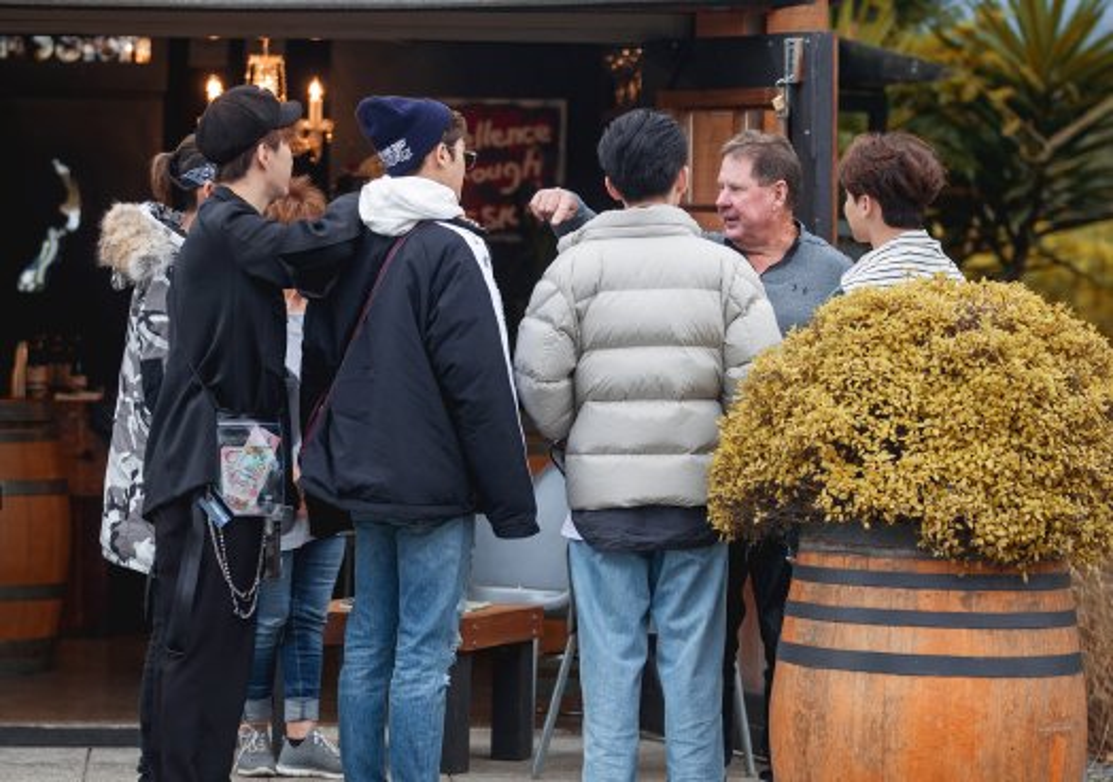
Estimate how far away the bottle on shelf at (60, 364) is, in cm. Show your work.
Opposite edges: (60, 335), (60, 391)
True size ≈ 25.8 cm
Size in pixels = 391 - 335 = 56 px
Focal length ≈ 2640 px
Depth = focal length * true size / size in pixels = 2640 * 25.8 / 56 = 1216.3 cm
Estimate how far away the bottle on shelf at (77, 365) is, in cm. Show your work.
Opposite edges: (79, 333), (79, 391)
True size ≈ 28.2 cm
Size in pixels = 391 - 333 = 58 px
Depth = focal length * true size / size in pixels = 2640 * 28.2 / 58 = 1283.6 cm
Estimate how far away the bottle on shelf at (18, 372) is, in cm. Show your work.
Opposite edges: (20, 340), (17, 398)
True size ≈ 26.7 cm
Size in pixels = sqrt((20 - 17)^2 + (398 - 340)^2) = 58 px
Depth = focal length * true size / size in pixels = 2640 * 26.7 / 58 = 1215.3 cm
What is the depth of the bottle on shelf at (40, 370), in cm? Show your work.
Opposite edges: (41, 334), (37, 399)
True size ≈ 29.5 cm
Size in pixels = sqrt((41 - 37)^2 + (399 - 334)^2) = 65 px
Depth = focal length * true size / size in pixels = 2640 * 29.5 / 65 = 1198.2 cm
